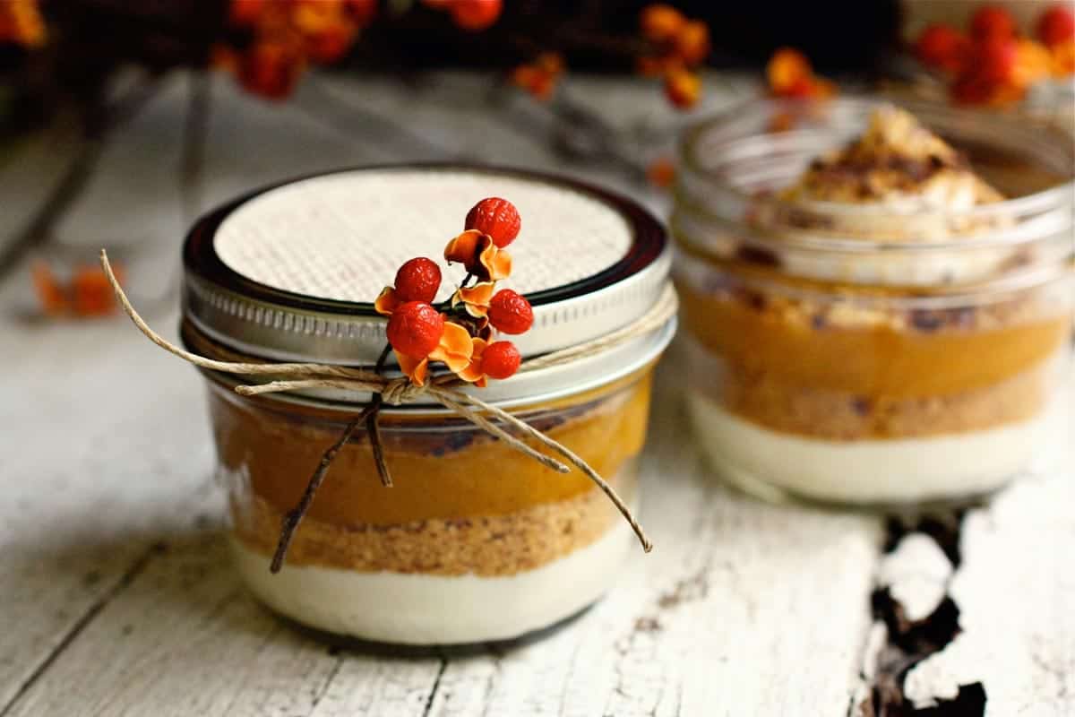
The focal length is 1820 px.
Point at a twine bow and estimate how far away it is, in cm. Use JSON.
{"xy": [407, 395], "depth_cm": 30.9}
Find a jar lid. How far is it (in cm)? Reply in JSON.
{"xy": [402, 216], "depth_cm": 35.9}
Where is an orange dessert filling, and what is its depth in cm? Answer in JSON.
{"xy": [430, 485], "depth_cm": 32.4}
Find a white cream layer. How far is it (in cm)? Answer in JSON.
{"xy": [437, 594], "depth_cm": 33.3}
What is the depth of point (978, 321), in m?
0.382
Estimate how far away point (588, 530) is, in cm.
34.3
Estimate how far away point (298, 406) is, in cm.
32.0
